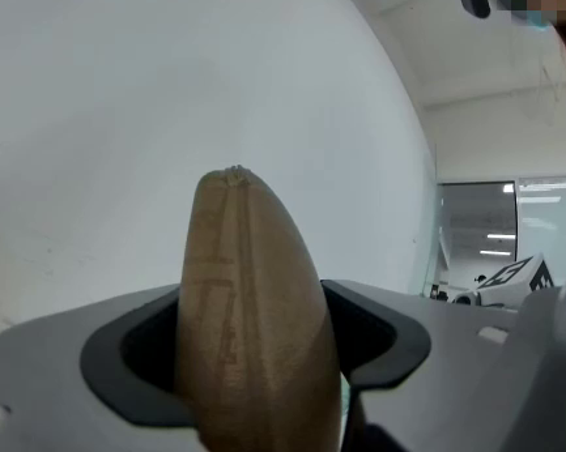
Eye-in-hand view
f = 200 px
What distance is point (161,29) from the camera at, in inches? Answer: 9.6 inches, roughly.
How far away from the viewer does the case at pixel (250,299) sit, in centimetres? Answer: The camera is 8.2 centimetres from the case at pixel (250,299).
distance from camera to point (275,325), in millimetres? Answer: 79 millimetres.
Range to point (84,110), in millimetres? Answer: Roughly 203 millimetres from the viewpoint.
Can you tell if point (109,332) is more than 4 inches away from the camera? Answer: No
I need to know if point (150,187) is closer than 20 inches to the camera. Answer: Yes
